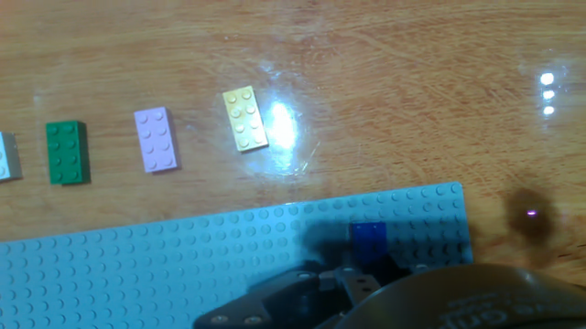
From this photo, how wide is the purple block at <153, 127>?
=> 0.7 inches
How far away from the viewer does the purple block at <153, 127> sit?
=> 8.5 inches
the blue Lego block at <369, 232> how wide
=> 0.7 inches
Measure how far the purple block at <153, 127> and the blue Lego block at <369, 232> are from each other.
=> 4.8 inches
What's the camera's distance to the blue Lego block at <369, 232>?
=> 8.0 inches
